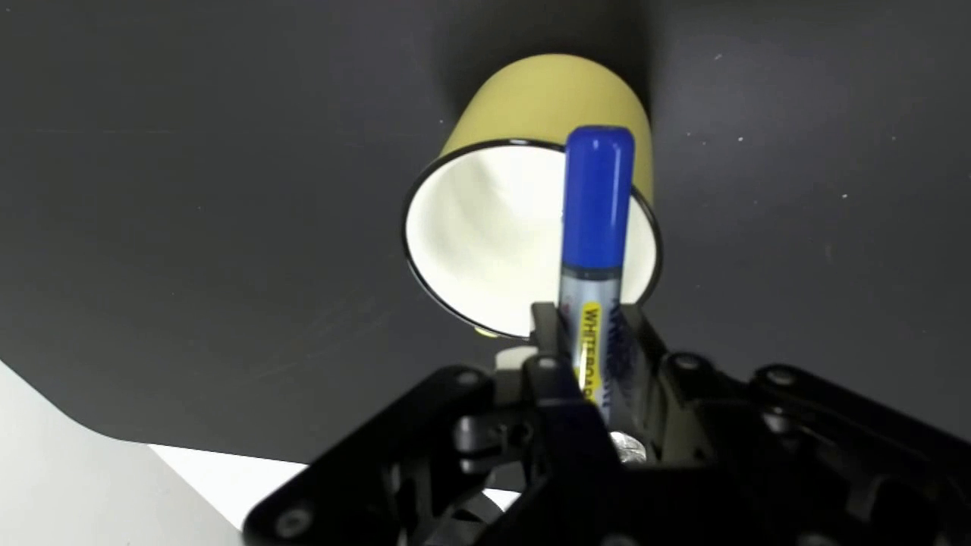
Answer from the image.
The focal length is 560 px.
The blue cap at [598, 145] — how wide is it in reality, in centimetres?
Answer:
Close to 1.7 centimetres.
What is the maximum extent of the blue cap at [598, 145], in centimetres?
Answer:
It's 3.6 centimetres long.
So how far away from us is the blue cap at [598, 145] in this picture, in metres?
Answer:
The camera is 0.137 metres from the blue cap at [598, 145].
